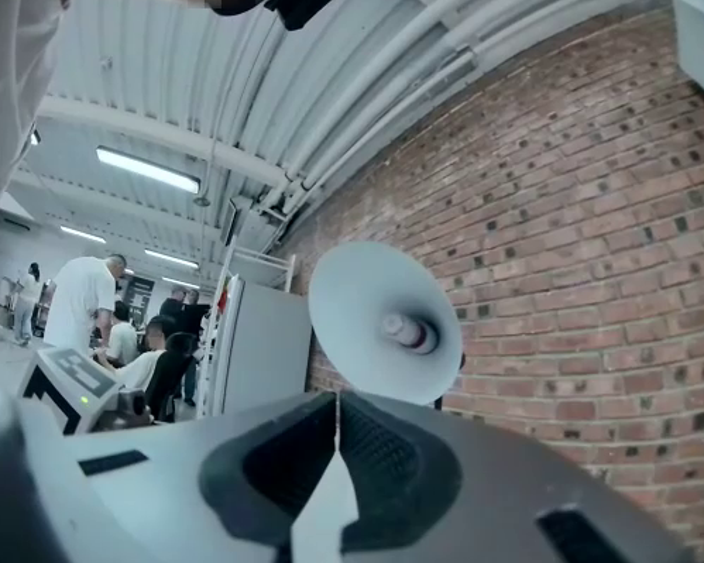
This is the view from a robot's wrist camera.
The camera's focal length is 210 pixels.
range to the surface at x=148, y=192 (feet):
7
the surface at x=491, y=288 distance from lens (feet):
2
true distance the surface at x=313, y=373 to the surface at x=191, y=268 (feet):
16
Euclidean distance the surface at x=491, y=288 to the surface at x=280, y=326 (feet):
4
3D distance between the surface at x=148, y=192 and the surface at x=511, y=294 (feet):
14
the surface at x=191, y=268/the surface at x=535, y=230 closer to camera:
surface at x=535, y=230
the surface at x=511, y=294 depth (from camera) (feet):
2
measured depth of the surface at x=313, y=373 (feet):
4
